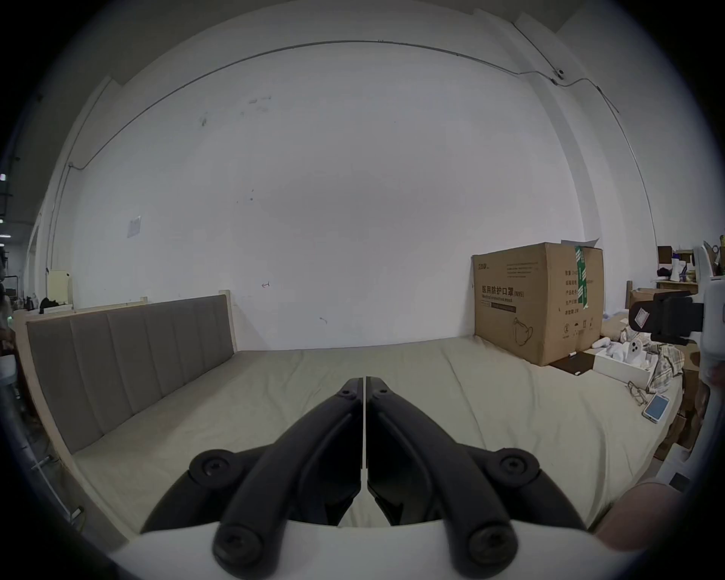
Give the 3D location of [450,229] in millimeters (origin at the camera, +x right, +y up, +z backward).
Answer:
(540, 379, -1217)

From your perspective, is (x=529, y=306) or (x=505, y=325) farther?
(x=505, y=325)

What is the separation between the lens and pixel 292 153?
1.148 metres

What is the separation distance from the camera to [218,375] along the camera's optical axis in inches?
30.72

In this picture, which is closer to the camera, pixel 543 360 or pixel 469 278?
pixel 543 360

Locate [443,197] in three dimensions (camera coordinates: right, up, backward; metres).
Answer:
(0.502, 0.584, -1.204)

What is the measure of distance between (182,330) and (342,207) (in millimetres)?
1044

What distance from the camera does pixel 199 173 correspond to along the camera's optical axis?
111.1cm

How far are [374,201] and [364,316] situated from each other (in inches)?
26.63

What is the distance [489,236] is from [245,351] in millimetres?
1724

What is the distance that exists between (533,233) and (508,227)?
0.266 meters

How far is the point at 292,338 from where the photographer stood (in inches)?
47.41

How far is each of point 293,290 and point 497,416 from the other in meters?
1.120

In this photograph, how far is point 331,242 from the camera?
1190 millimetres

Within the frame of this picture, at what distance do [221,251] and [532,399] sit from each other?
1672 mm

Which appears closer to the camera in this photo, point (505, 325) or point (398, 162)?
point (505, 325)

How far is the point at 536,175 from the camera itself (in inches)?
48.30

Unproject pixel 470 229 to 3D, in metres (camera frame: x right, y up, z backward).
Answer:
(0.683, 0.392, -1.222)

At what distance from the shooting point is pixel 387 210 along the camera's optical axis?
119.4 centimetres

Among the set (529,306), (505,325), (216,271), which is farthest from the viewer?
(216,271)

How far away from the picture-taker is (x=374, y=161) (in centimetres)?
117.5

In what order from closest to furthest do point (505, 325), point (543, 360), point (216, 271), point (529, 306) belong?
point (543, 360)
point (529, 306)
point (505, 325)
point (216, 271)

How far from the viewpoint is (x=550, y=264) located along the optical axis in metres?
0.620
